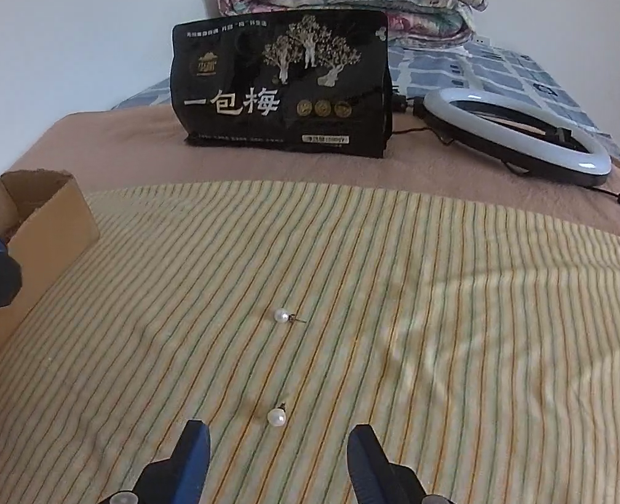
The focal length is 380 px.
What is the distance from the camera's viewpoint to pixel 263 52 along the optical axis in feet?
1.15

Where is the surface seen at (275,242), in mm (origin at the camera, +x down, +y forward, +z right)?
(-7, 267, -24)

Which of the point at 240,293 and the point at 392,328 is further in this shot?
the point at 240,293

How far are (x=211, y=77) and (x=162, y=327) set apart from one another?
28.8cm

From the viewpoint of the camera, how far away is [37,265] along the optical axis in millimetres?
237

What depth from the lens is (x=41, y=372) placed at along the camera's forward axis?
0.19 meters

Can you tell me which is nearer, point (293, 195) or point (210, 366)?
point (210, 366)

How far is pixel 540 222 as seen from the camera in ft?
0.90

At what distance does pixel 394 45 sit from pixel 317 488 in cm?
110.1

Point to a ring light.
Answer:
[517, 135]

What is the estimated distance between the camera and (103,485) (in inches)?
5.46

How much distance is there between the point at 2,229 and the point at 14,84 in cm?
38.0

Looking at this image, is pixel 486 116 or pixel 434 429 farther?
pixel 486 116

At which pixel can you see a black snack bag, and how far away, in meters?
(283, 88), 0.359 meters

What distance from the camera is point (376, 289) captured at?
8.90 inches

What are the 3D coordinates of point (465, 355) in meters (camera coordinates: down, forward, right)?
(0.052, 0.187, 0.086)

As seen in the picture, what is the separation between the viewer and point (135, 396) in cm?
17.8

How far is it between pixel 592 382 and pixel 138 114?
666mm

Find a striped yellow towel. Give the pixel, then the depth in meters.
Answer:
(394, 335), 0.200 meters

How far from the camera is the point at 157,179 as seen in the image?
0.37 m
